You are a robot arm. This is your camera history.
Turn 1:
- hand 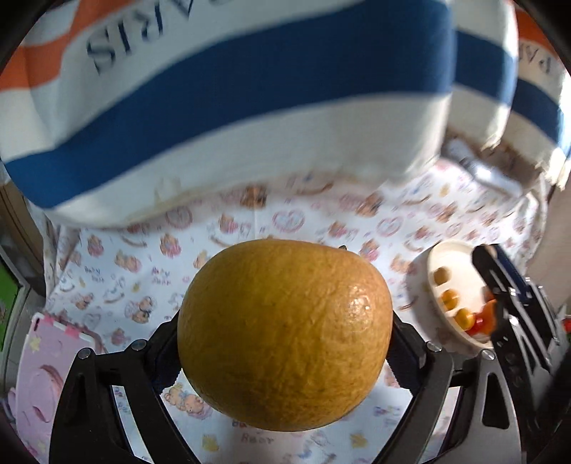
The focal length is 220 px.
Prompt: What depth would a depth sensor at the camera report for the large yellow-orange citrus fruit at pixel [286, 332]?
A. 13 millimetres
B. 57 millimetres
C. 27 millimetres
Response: B. 57 millimetres

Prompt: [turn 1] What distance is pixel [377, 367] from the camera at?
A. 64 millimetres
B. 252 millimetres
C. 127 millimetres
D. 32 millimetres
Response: A. 64 millimetres

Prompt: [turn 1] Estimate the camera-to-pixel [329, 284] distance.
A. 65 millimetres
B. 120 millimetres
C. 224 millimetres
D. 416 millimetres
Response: A. 65 millimetres

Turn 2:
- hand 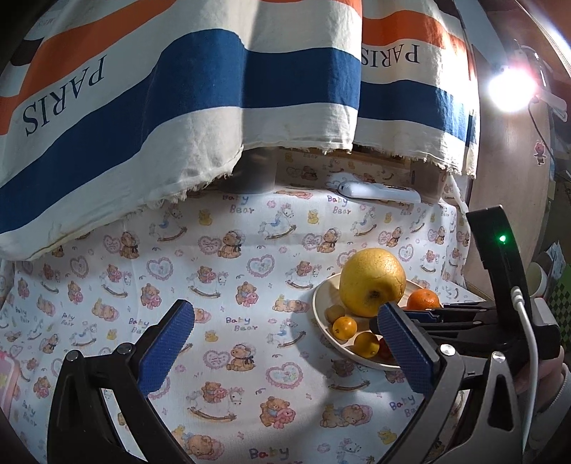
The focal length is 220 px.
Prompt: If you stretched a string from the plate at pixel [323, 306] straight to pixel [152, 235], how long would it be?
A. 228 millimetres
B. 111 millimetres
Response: A. 228 millimetres

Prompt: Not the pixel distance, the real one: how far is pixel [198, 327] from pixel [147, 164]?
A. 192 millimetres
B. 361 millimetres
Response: A. 192 millimetres

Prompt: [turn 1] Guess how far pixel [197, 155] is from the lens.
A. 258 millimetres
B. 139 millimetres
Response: B. 139 millimetres

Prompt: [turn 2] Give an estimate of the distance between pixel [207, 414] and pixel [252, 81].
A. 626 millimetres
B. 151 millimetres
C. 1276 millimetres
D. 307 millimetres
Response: D. 307 millimetres

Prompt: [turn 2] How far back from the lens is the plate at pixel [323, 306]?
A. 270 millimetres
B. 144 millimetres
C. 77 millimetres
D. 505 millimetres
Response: A. 270 millimetres

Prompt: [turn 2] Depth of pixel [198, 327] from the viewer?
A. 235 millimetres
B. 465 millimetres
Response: A. 235 millimetres

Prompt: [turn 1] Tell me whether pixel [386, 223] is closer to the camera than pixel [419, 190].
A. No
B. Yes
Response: A. No

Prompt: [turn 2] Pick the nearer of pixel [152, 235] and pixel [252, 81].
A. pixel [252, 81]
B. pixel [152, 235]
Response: A. pixel [252, 81]

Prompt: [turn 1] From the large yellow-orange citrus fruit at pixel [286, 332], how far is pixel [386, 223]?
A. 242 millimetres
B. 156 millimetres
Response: A. 242 millimetres

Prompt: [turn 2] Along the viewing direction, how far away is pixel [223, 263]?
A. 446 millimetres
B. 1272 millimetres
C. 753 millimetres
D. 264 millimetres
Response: D. 264 millimetres

